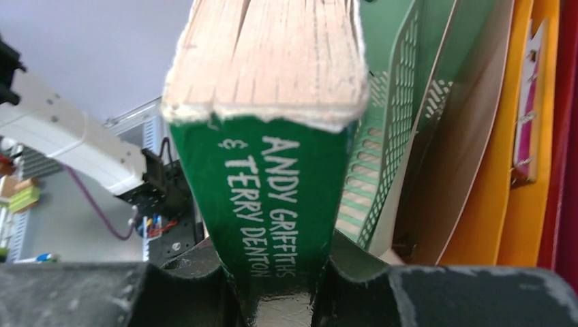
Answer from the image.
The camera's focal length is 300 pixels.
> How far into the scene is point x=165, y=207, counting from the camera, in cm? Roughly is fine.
52 centimetres
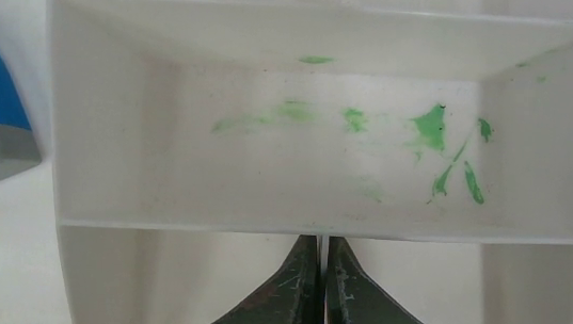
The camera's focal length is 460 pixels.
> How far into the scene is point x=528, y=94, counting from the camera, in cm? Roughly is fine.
13 centimetres
